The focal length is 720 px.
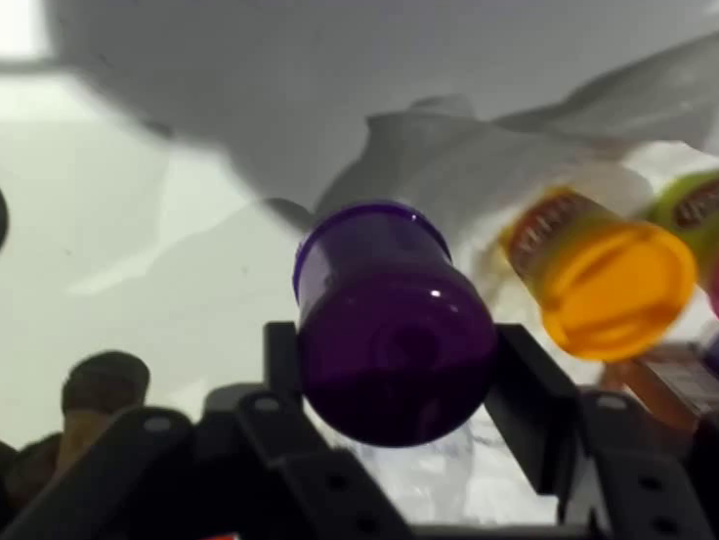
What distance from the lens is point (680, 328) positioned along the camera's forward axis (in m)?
0.337

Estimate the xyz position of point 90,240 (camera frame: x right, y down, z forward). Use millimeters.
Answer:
(-99, -11, 254)

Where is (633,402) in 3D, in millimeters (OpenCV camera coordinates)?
(49, 24, 136)

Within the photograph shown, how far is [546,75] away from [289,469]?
20.5 centimetres

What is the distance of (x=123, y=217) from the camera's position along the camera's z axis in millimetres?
253

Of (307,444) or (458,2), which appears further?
(458,2)

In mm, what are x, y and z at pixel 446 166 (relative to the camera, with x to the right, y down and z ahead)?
(31, -38, 270)

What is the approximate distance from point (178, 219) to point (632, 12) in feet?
0.570

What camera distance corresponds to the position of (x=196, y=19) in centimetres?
22.5

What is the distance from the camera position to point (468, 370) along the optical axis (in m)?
0.160

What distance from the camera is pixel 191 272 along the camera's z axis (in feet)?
0.888

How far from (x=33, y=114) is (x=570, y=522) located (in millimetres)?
200

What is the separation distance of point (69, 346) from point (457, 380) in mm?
178

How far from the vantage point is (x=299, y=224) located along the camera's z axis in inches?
10.68

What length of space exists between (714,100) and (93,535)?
0.735 ft

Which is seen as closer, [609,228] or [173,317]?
[609,228]

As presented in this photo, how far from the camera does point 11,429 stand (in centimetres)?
28.8

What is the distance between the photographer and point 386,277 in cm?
15.5

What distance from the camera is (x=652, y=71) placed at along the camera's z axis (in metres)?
0.265

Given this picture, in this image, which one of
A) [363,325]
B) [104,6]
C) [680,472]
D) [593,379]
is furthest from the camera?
[593,379]

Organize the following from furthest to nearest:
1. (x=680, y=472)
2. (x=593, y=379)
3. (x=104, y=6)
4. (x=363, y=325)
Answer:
(x=593, y=379), (x=104, y=6), (x=363, y=325), (x=680, y=472)

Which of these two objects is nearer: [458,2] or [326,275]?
[326,275]

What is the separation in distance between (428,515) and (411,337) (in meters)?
0.156
